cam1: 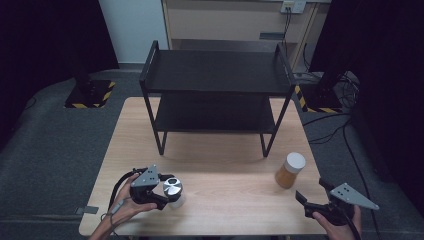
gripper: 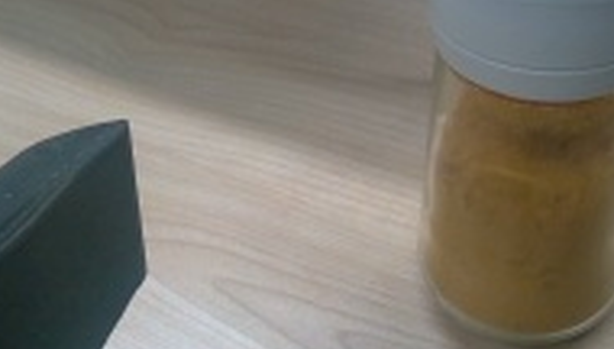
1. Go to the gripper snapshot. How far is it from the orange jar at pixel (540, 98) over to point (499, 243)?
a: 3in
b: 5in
a
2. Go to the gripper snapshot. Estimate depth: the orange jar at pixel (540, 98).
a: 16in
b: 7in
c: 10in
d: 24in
b
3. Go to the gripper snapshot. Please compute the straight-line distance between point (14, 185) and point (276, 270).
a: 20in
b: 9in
b
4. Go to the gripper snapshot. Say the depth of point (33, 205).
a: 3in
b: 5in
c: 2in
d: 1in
a
